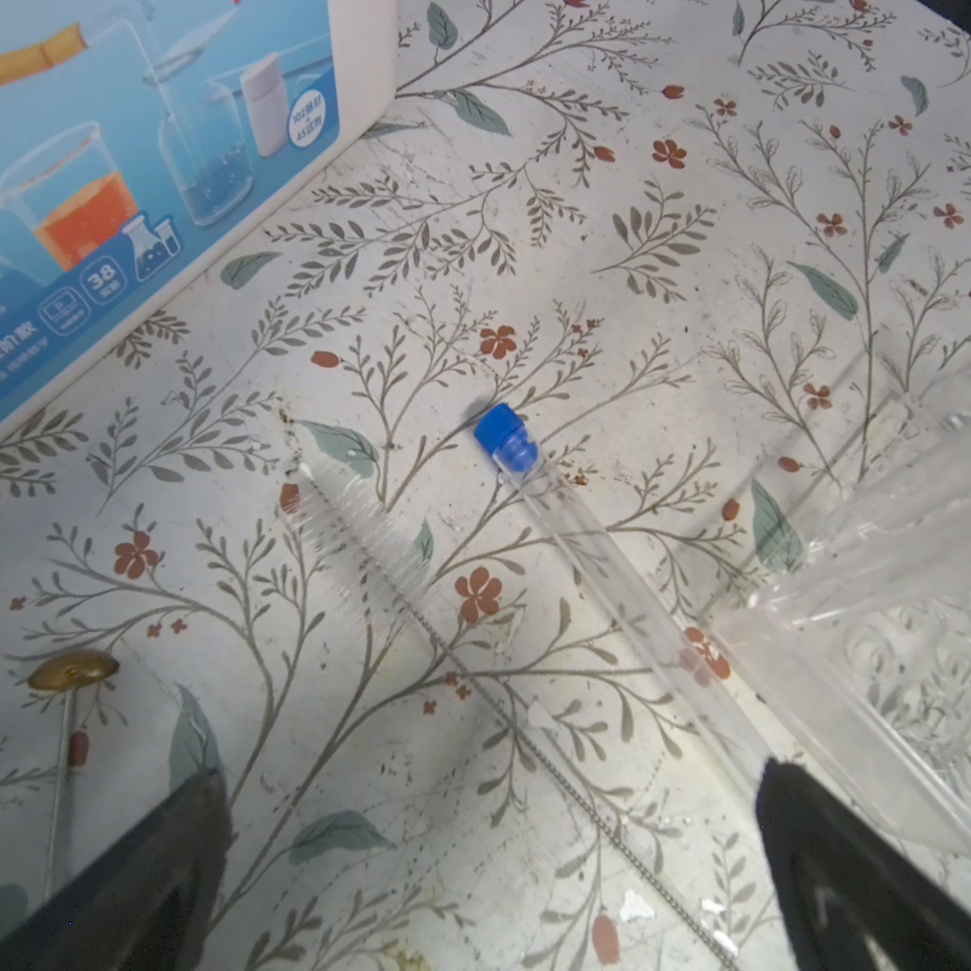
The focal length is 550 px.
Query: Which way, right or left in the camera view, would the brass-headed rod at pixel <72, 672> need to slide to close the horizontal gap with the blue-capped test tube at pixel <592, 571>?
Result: right
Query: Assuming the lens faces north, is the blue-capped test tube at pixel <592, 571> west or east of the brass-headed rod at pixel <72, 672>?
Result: east
